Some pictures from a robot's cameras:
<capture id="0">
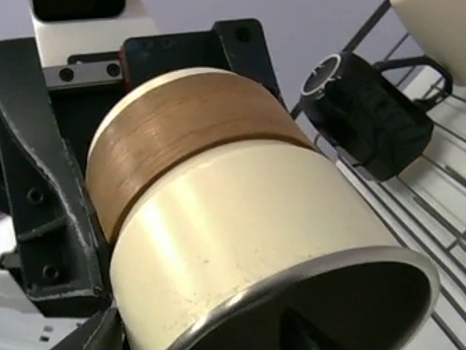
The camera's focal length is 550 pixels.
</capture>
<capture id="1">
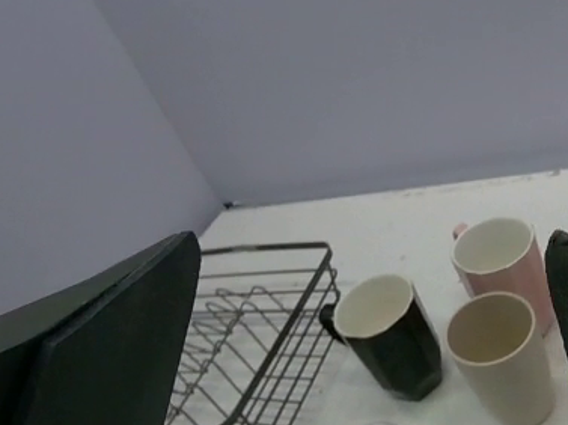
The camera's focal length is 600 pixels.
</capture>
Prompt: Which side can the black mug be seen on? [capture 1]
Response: Right.

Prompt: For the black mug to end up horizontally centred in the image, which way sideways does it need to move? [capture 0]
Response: Left.

